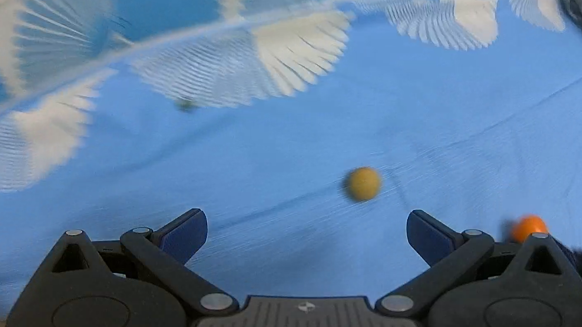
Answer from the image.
I need to know whether the small round yellow fruit located at (362, 184) is too wide for fingers that open to 11 mm. Is it?
(A) No (B) Yes

B

Which way should someone move the blue cloth located at (482, 109) so it appears centred left-to-right in the photo, with the camera unchanged?
(A) left (B) right

A

For a robot that picked up the small round yellow fruit located at (362, 184), which way would it carry it to reach the blue cloth located at (482, 109), left or right in the frame?
(A) right (B) left

A

